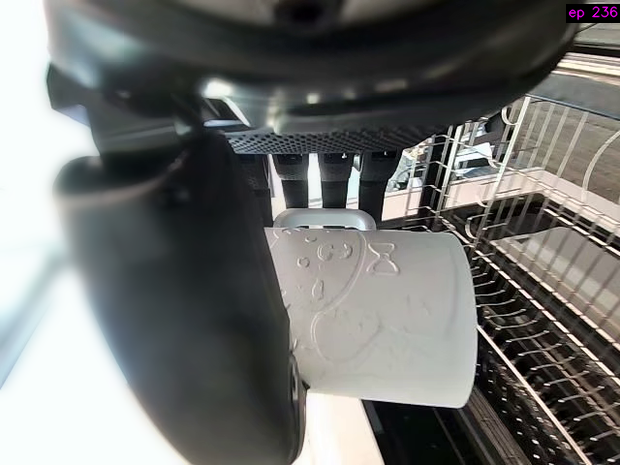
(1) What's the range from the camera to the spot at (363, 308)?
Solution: About 86mm from the camera.
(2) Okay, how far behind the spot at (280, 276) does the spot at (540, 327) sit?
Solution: Approximately 316mm.
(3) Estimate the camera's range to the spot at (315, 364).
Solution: Looks like 81mm.
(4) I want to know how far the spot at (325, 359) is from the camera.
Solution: Estimated at 81mm.
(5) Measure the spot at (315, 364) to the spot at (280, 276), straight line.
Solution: 29mm
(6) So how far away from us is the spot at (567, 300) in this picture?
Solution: Estimated at 440mm.
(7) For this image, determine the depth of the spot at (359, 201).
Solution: It's roughly 149mm from the lens.
